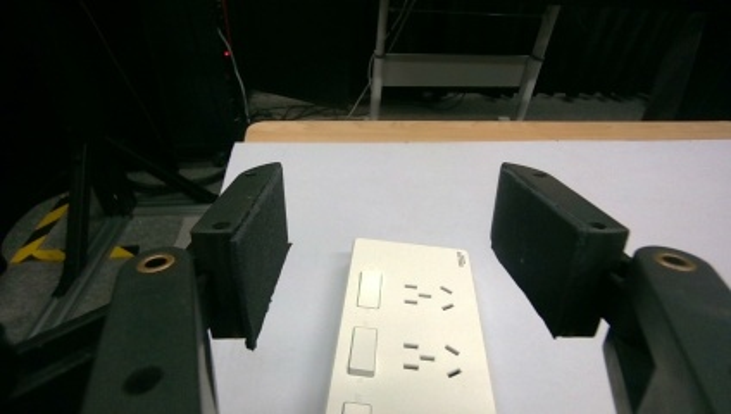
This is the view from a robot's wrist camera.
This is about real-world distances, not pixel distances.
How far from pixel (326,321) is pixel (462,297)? approximately 0.09 meters
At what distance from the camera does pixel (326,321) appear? approximately 0.24 meters
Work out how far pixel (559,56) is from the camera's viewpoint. approximately 2.16 meters
